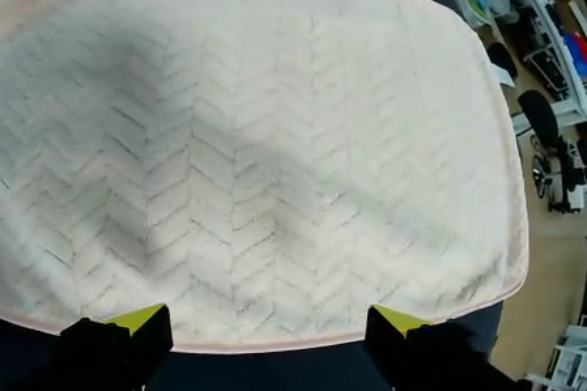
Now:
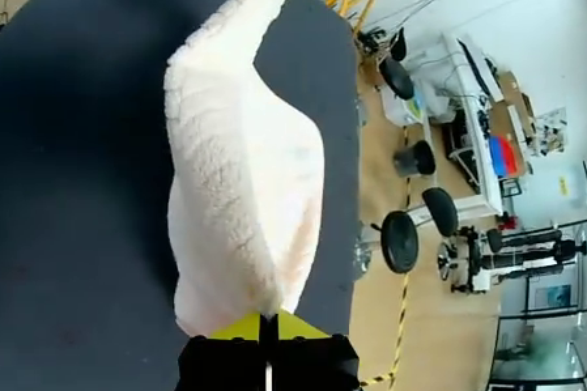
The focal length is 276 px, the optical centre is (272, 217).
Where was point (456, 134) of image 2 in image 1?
[525, 35]
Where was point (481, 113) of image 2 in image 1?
[549, 7]
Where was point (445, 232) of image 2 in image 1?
[545, 141]
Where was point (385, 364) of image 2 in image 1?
hidden
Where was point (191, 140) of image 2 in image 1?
moved
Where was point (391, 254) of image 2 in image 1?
hidden
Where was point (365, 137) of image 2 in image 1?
hidden
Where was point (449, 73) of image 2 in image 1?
out of view
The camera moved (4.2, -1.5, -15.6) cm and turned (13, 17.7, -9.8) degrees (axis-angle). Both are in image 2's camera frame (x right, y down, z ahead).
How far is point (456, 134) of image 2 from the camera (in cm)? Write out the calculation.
In image 1: (525, 35)
Lens distortion: too large to triangulate
Depth ≈ 238.3 cm
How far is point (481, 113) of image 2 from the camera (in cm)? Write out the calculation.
In image 1: (549, 7)
Lens distortion: too large to triangulate
Depth ≈ 141.4 cm
